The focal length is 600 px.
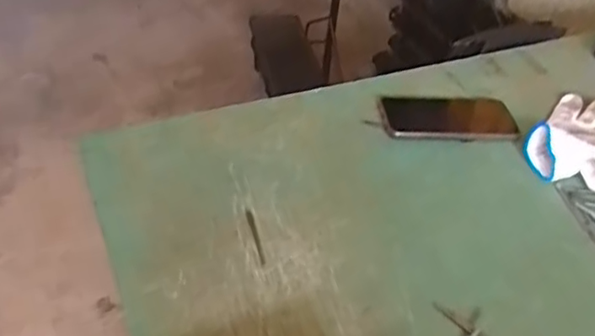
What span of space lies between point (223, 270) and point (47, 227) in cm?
99.1

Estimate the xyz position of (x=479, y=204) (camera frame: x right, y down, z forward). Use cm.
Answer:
(19.9, 4.0, 65.8)

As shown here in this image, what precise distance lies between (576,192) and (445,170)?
0.479 ft

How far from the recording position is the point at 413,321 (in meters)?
0.541

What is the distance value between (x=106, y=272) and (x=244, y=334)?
84.4 centimetres

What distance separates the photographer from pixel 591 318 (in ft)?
1.823

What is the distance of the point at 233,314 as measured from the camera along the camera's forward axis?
0.521 m

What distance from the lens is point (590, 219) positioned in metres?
0.652

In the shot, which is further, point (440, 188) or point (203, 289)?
point (440, 188)

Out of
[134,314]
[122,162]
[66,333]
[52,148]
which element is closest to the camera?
[134,314]

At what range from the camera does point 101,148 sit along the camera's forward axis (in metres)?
0.646

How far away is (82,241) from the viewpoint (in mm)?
1343

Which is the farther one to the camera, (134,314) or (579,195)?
(579,195)

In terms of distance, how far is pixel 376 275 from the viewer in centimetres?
57.0

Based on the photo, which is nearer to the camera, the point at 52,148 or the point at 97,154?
the point at 97,154

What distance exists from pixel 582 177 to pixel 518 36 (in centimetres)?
29.0

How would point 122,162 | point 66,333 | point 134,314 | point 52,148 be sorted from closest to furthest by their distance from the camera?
point 134,314, point 122,162, point 66,333, point 52,148

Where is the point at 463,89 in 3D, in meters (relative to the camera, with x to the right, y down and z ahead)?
(0.220, -0.104, 0.804)

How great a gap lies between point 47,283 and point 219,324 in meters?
0.896

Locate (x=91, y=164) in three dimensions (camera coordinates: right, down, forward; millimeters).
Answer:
(-217, -4, 637)

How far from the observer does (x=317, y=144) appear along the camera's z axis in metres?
0.695

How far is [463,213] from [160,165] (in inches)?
12.89

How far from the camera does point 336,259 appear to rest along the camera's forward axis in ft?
1.899
